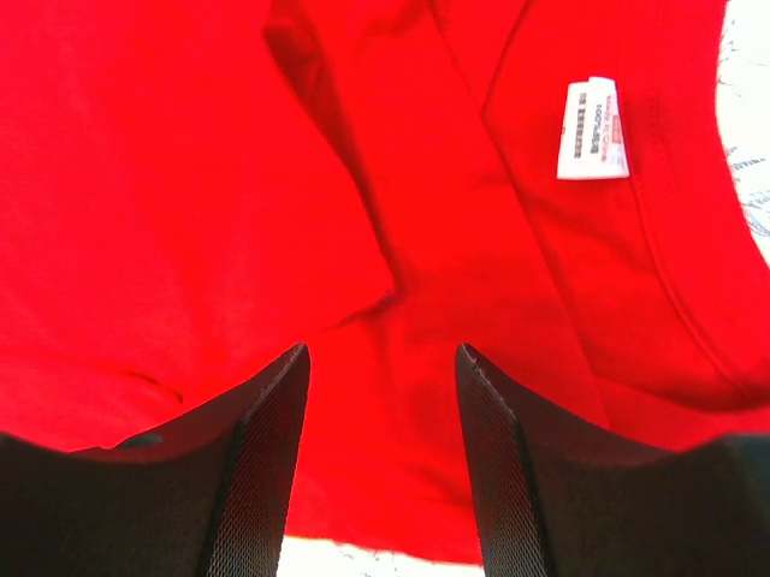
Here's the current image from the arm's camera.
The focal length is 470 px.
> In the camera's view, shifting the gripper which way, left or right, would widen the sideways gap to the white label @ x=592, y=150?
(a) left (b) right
(a) left
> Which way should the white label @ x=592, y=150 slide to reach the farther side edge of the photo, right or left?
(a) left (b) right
(a) left
